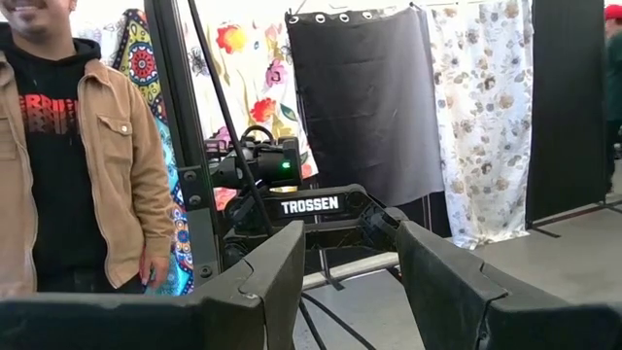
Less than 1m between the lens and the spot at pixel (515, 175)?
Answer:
No
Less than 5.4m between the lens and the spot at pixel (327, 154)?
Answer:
Yes
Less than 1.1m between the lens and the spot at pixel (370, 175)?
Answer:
No
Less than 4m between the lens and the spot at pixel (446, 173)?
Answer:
Yes
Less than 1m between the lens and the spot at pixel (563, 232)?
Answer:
No
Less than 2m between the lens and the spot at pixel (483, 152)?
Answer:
No
